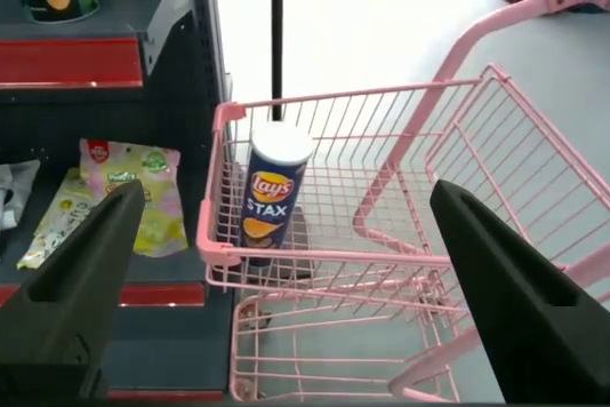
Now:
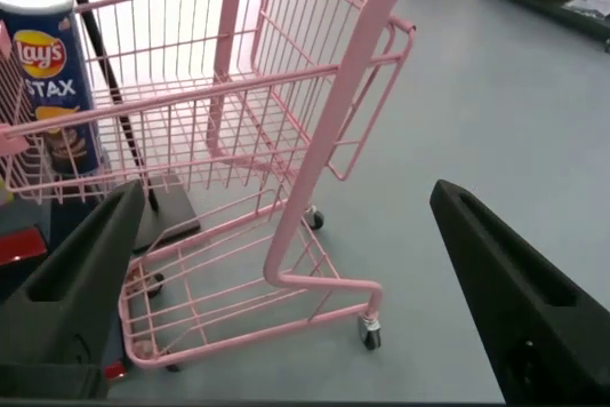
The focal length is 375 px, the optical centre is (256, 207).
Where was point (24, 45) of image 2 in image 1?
[262, 180]
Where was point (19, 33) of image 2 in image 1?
[263, 173]
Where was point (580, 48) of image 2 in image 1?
out of view
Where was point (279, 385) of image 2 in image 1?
out of view
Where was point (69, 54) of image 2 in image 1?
[294, 189]
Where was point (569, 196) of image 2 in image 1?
out of view
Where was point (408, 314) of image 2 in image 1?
out of view
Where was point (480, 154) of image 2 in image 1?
out of view
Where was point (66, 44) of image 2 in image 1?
[295, 182]
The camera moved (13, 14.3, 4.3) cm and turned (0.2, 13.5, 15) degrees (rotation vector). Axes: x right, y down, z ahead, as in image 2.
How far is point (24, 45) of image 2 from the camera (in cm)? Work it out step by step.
Match in image 1: (262, 180)
Lens distortion: small
With the camera's turn undone = (262, 180) rotated by (-0.2, -13.5, -15) degrees = (166, 192)
Shift in y = 192 − 45 = 147 px
Pixels from centre = 192 − 207 = -15 px
Depth = (focal length × move down − pixels from centre × move ahead) ÷ shift = (375 × 14.3 − (-15) × 4.3) ÷ 147 = (5362.5 − (-64.5)) ÷ 147 = 5427 ÷ 147 = 36.9 cm
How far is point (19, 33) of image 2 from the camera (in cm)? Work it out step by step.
Match in image 1: (263, 173)
Lens distortion: small
With the camera's turn undone = (263, 173) rotated by (-0.2, -13.5, -15) degrees = (165, 185)
Shift in y = 185 − 33 = 152 px
Pixels from centre = 185 − 207 = -22 px
Depth = (focal length × move down − pixels from centre × move ahead) ÷ shift = (375 × 14.3 − (-22) × 4.3) ÷ 152 = (5362.5 − (-94.6)) ÷ 152 = 5457.1 ÷ 152 = 35.9 cm
